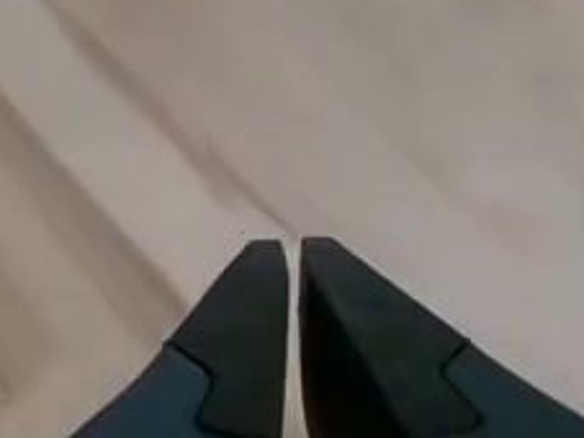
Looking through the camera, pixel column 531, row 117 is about 308mm away.
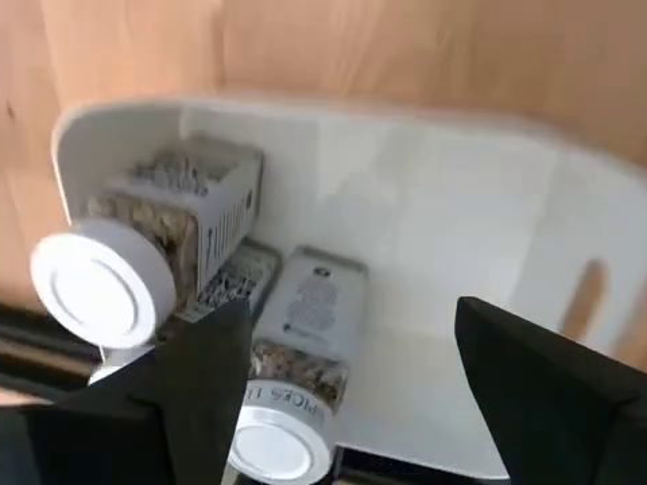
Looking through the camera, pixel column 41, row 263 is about 133mm away.
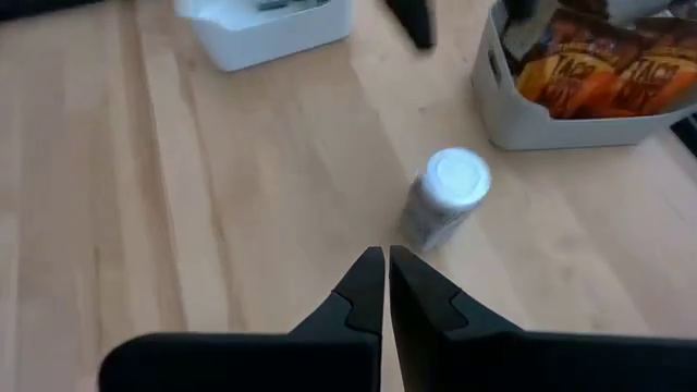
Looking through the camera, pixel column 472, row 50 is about 431mm away.
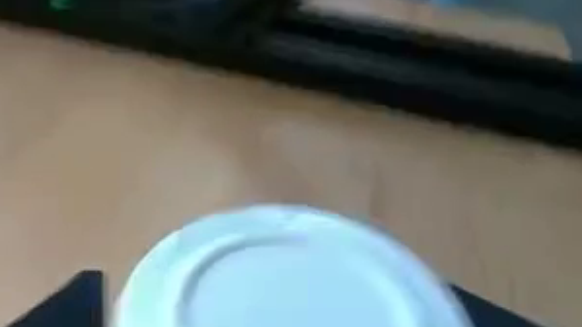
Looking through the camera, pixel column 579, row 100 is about 358mm away.
